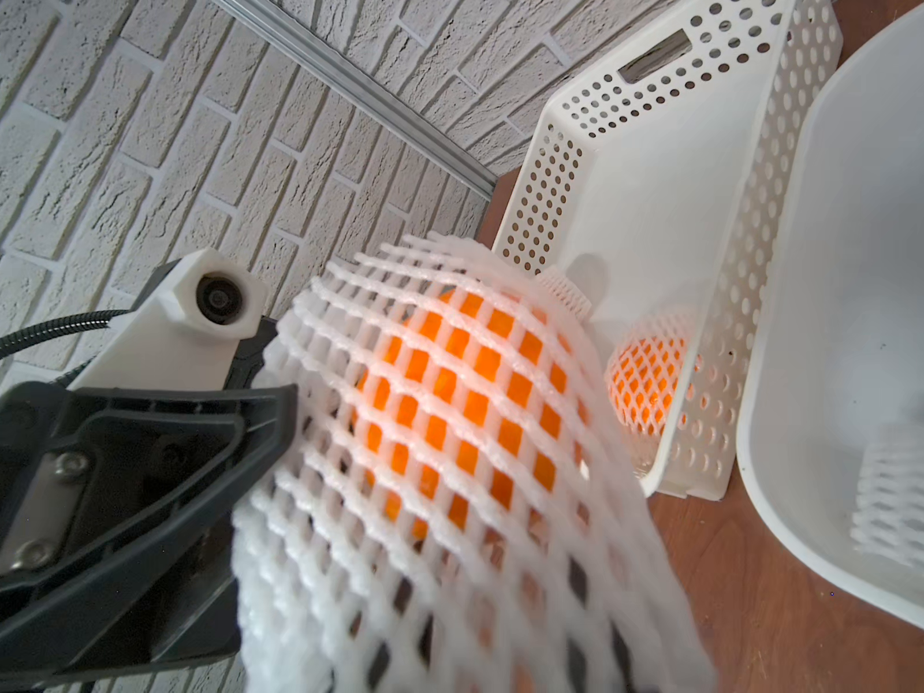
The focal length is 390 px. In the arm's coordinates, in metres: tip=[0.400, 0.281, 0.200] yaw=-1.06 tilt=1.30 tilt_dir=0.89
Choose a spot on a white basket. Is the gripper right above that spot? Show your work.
White basket: at (647, 198)
Going straight down, the gripper lands at: (493, 562)
Error right in the image ≈ -0.002 m
Error up in the image ≈ 0.300 m
Image right, in the arm's axes = (cos(yaw), sin(yaw)) = (cos(-1.06), sin(-1.06)) = (0.489, -0.872)
Image up, in the arm's axes = (-sin(yaw), cos(yaw)) = (0.872, 0.489)
Move = error right × image right + error up × image up = -0.002 × (0.489, -0.872) + 0.300 × (0.872, 0.489) = (0.261, 0.148) m
Target = tip + move = (0.400, 0.281) + (0.261, 0.148) = (0.661, 0.429) m
Distance to move = √(0.261² + 0.148²) = 0.300 m
Lined up (within 0.02 m)? 0.300 ≥ 0.02, so no
